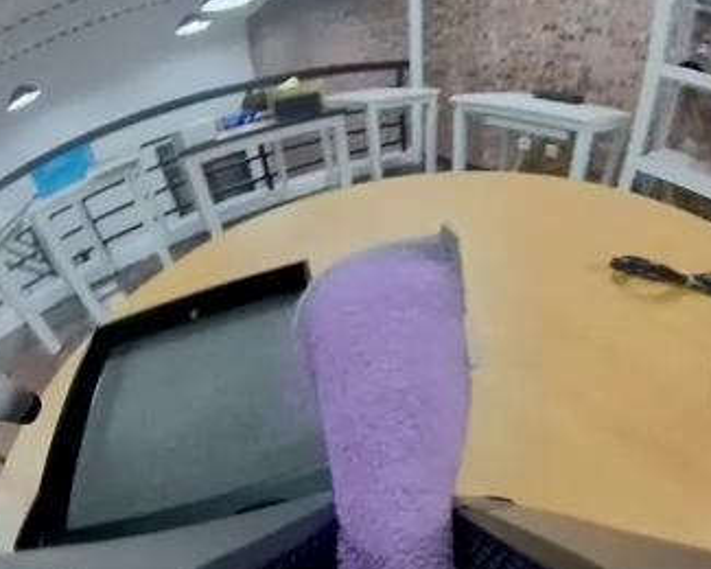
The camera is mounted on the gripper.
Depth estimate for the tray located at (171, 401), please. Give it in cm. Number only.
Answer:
22.0
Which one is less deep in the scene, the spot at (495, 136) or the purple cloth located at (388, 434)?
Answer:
purple cloth located at (388, 434)
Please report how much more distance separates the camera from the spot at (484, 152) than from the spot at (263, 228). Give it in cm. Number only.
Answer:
206.0
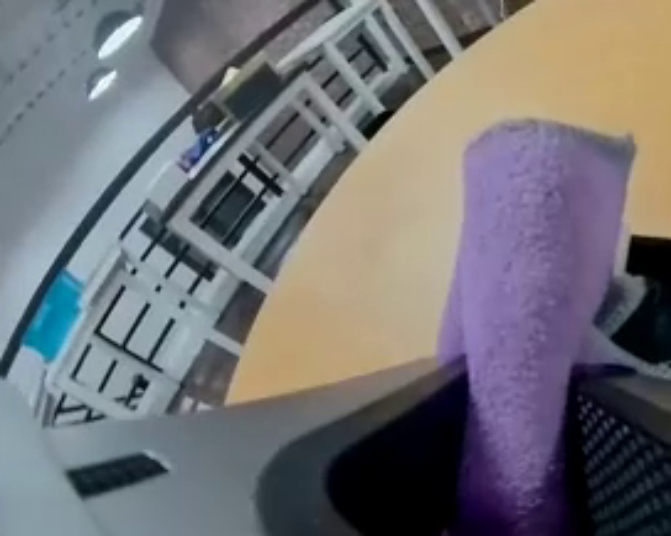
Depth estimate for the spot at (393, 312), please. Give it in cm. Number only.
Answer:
23.2
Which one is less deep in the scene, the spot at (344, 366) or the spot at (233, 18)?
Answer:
spot at (344, 366)
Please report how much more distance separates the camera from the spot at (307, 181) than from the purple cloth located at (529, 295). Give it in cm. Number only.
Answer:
264.6
